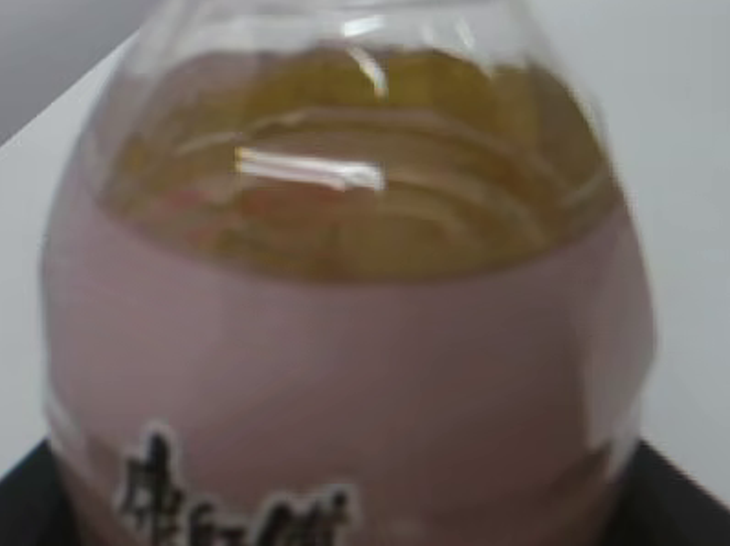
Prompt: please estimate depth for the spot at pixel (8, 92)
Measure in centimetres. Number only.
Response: 56.5

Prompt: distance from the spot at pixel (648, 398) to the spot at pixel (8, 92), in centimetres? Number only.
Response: 46.1

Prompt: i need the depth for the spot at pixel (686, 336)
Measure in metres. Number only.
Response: 0.264

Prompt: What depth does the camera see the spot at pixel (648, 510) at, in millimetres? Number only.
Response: 92

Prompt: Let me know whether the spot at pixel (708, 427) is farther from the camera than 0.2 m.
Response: yep

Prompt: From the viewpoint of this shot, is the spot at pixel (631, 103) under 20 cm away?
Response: nope

